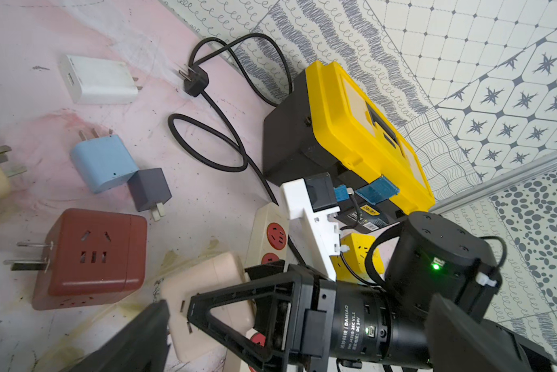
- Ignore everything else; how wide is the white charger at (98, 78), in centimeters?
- Something like 4.9 cm.
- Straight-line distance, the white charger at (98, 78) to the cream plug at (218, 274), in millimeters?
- My estimate is 240 mm.
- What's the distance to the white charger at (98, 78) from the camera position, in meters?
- Roughly 0.294 m.
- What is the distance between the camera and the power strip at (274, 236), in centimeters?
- Estimated at 38.0 cm.
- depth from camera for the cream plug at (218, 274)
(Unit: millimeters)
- The cream plug at (218, 274) sits about 219 mm away.
